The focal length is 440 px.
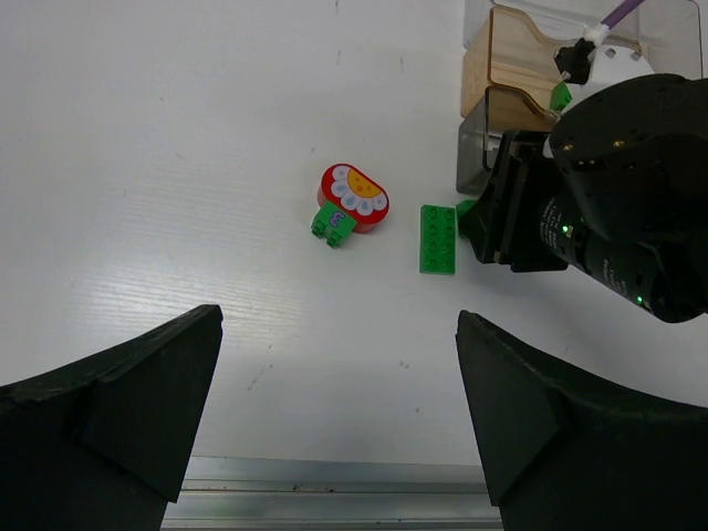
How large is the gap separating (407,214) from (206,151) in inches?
7.47

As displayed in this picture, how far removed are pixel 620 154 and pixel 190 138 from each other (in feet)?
1.092

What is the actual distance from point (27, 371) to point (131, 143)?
7.83 inches

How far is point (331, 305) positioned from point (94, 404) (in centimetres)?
30.3

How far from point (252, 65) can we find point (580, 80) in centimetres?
28.2

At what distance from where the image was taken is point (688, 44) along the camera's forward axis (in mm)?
480

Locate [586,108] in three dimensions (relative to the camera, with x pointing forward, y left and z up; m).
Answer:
(0.200, -0.108, 0.075)

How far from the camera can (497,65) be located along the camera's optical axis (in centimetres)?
45.5

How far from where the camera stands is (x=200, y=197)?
1.226 feet

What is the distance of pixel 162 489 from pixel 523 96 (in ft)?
1.329

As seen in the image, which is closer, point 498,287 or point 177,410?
point 177,410

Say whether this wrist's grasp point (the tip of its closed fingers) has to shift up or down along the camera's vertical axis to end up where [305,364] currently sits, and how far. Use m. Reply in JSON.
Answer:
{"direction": "down", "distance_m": 0.063}

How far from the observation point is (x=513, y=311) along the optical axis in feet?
1.354

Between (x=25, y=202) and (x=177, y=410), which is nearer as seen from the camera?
(x=177, y=410)

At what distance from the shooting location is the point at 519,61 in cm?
45.2

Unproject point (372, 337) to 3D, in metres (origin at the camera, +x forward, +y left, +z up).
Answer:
(0.382, -0.016, -0.060)

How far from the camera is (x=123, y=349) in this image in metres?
0.101

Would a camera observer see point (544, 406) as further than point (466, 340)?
No

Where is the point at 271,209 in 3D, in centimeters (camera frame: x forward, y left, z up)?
(38.4, 7.3, 5.3)

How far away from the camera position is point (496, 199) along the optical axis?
0.315m

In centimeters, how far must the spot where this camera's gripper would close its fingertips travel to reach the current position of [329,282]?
23.4

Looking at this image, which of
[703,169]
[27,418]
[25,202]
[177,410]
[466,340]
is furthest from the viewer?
[25,202]

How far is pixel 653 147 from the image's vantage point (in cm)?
16.8

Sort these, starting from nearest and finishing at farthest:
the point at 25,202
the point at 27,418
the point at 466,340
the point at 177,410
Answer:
the point at 27,418 → the point at 177,410 → the point at 466,340 → the point at 25,202

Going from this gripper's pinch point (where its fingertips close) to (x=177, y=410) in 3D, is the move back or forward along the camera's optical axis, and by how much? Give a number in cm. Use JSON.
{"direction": "back", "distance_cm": 3.5}

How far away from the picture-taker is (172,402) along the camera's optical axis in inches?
4.36

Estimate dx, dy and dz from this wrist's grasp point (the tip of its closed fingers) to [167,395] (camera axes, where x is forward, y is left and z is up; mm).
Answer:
(-41, 41, -15)
